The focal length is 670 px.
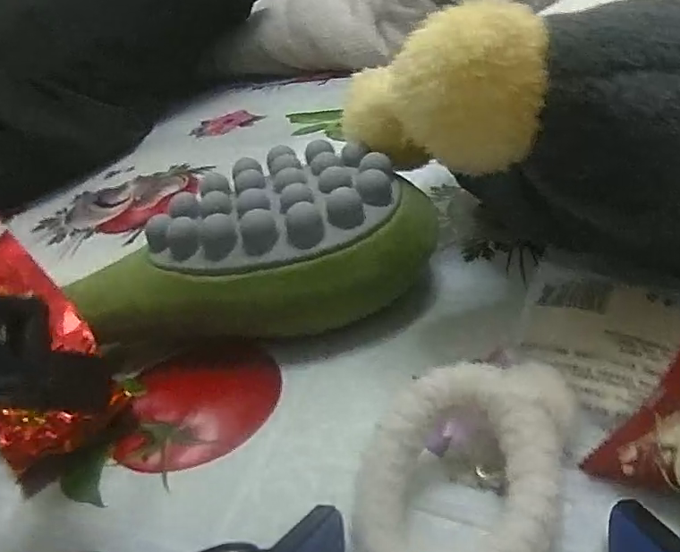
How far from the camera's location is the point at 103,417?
0.212 m

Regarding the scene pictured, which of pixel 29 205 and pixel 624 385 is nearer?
pixel 624 385

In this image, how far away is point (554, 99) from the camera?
6.30 inches

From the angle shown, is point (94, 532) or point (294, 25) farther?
point (294, 25)

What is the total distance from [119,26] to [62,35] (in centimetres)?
4.6

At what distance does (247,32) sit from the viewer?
0.581 meters

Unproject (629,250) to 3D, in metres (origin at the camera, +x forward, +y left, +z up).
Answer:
(0.199, -0.092, 0.010)

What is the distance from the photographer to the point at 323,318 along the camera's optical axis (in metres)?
0.230

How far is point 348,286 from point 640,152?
106mm

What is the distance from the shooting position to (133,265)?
0.830 feet

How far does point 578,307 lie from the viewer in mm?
212

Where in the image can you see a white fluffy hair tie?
(465, 496)

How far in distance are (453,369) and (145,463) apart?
10.6cm

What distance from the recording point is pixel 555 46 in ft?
0.521

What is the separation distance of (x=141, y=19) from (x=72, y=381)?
1.257 feet

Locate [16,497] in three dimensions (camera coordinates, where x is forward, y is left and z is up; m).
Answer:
(0.201, 0.115, -0.071)

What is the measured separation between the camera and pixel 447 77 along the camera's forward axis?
6.65 inches

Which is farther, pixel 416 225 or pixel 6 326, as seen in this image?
pixel 416 225
